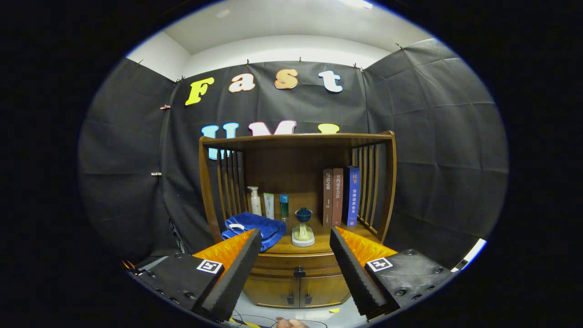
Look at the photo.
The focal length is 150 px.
Please tell me the depth of the spot at 293,195 as seen from the camera. A rough figure will do.
=> 28 inches
Estimate the distance from the camera to the spot at 333,272. A rough figure will do.
=> 14 inches
How far is the spot at 396,229 from me, looking through this camera? A rough figure will do.
=> 31 inches
What's the distance from my viewpoint to the spot at 191,230? A rough figure will do.
=> 41 inches
Is the camera closer to the spot at 363,260 than to the spot at 293,245?
=> yes
How far does the spot at 278,279 lie from the point of view of this shot? A rough figure will do.
=> 14 inches
